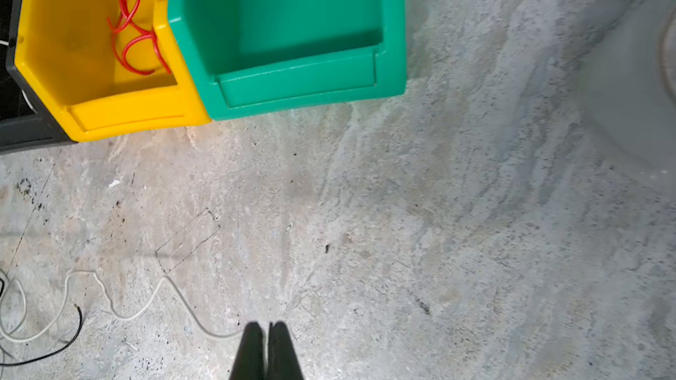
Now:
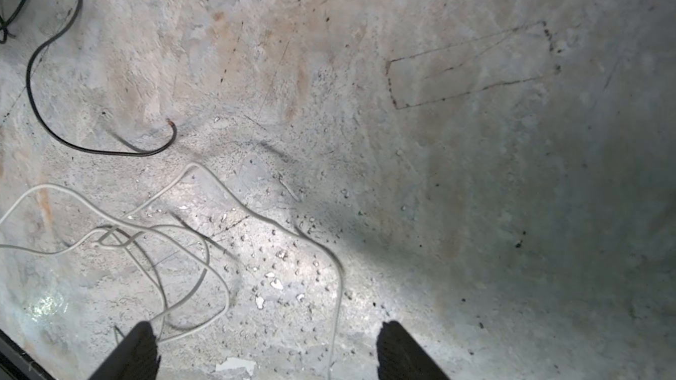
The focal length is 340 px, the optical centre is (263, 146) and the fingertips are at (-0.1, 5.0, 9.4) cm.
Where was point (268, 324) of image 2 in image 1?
out of view
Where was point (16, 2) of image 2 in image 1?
out of view
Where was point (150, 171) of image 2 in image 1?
[57, 371]
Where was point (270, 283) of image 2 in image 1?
out of view
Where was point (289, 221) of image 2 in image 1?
[136, 366]
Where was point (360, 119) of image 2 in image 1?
[152, 287]
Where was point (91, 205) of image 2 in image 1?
out of view
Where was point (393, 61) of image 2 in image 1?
[157, 249]
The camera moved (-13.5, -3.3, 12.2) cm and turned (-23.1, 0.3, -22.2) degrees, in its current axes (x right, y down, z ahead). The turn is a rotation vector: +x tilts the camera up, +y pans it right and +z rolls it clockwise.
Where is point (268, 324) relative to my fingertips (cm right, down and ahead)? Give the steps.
Same point in image 1: out of view, so can't triangulate
Estimated depth ≈ 16.1 cm
Right of the camera ≈ 0.2 cm
Down from the camera ≈ 7.9 cm
From the fingertips = (right, down, depth) − fingertips = (0.2, 7.9, 16.1) − (-0.1, 5.0, 9.4) = (0.3, 2.9, 6.7) cm
Would the fingertips close on that exact spot? no
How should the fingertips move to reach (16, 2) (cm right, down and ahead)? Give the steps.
Same point in image 1: out of view, so can't triangulate
Estimated depth ≈ 20.0 cm
Right of the camera ≈ -14.7 cm
Down from the camera ≈ -7.9 cm
From the fingertips = (right, down, depth) − fingertips = (-14.7, -7.9, 20.0) − (-0.1, 5.0, 9.4) = (-14.6, -12.9, 10.6) cm
Would the fingertips close on that exact spot? no
